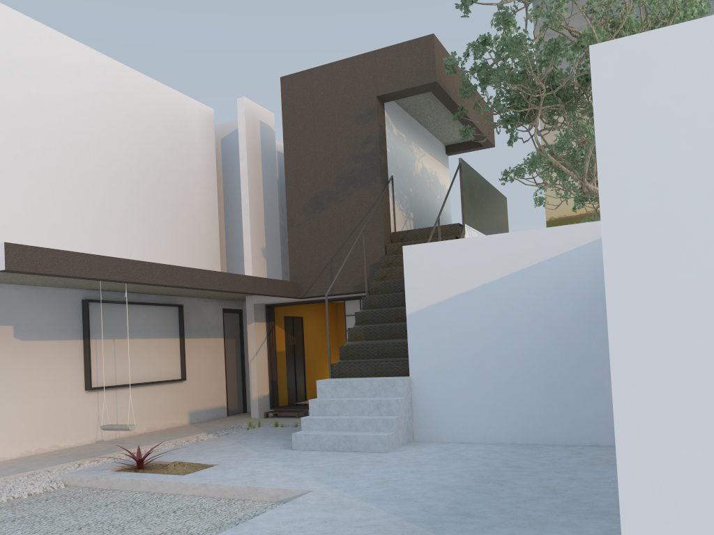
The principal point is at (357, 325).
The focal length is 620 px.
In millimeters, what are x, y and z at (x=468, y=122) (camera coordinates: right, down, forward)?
(1988, -3627, 11006)

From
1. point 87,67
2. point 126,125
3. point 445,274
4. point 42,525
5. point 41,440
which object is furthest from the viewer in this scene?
point 126,125

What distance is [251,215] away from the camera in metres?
11.1

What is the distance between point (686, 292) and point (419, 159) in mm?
9444

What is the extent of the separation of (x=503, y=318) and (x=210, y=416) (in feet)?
20.7

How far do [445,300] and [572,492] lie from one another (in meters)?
2.96

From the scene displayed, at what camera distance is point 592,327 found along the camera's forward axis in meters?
6.19

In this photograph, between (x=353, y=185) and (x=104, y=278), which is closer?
(x=104, y=278)

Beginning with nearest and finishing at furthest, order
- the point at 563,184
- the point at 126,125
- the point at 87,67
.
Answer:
the point at 87,67
the point at 126,125
the point at 563,184

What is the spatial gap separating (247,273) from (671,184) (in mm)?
9327

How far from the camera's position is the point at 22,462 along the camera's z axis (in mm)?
7345

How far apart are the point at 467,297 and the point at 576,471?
7.82ft

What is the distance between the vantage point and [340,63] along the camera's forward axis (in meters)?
9.91

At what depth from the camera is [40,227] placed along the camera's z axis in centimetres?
818

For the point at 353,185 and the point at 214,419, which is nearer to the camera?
the point at 353,185

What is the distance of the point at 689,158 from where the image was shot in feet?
7.45

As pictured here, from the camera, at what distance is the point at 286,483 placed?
5.15m

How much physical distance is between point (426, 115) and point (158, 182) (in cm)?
480

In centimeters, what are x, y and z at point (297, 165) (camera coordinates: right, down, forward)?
(-99, -267, 1025)

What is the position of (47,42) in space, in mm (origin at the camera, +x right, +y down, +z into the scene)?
(-4254, -3904, 8469)

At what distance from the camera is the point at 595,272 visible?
6182 mm

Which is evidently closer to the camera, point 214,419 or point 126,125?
point 126,125

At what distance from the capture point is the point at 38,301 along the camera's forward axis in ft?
26.5
